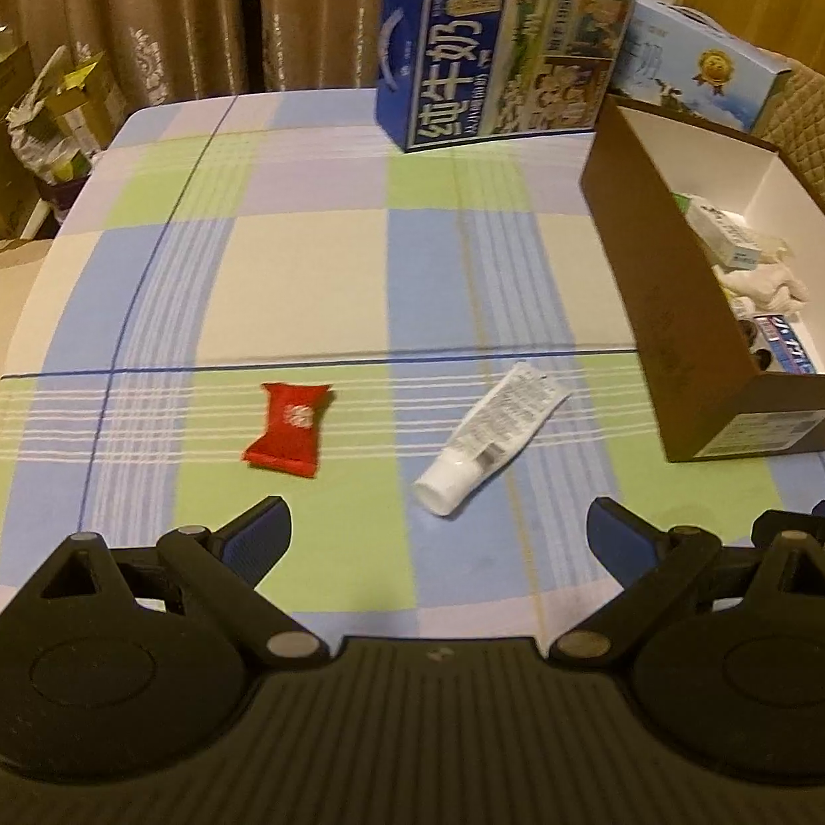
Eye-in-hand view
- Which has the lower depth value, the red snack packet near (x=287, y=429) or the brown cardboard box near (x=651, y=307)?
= red snack packet
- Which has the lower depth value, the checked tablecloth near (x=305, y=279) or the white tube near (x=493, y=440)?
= white tube
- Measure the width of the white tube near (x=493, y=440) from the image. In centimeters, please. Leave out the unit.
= 4.2
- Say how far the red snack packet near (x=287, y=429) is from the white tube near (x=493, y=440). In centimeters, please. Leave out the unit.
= 13.1
